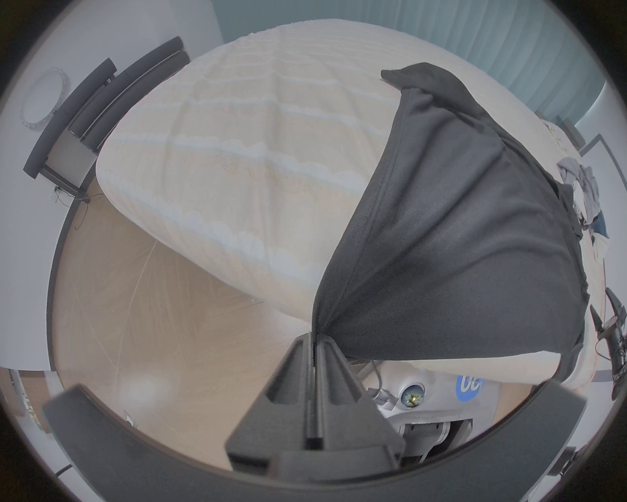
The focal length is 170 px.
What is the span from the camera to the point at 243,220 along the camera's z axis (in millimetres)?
119

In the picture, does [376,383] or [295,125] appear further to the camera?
[376,383]

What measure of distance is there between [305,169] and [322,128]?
55 millimetres

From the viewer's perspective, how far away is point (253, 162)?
0.128 meters

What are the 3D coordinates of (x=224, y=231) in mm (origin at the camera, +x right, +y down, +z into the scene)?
(-67, -15, 120)

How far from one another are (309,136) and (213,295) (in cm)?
57.0

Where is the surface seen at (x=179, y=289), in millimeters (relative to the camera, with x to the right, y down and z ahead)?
(-504, 143, 533)

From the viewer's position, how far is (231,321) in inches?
19.67

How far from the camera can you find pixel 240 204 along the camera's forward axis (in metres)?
0.121

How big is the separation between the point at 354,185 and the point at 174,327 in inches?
29.85

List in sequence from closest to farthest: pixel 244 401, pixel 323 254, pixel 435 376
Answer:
pixel 323 254 < pixel 435 376 < pixel 244 401

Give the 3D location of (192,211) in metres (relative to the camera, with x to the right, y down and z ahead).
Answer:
(-0.102, -0.034, 0.124)

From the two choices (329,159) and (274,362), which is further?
(274,362)

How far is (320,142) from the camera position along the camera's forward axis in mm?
135

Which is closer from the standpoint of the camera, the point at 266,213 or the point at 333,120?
the point at 266,213

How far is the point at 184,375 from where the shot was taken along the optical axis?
0.460 m

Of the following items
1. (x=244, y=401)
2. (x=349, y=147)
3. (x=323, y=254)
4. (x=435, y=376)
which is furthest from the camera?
(x=244, y=401)

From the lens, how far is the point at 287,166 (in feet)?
0.418

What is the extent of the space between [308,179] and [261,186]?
3.7 centimetres

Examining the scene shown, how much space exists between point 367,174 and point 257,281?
120 mm

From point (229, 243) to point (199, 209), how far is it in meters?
0.043

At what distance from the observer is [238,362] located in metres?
0.471

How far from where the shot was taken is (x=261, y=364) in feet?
1.542
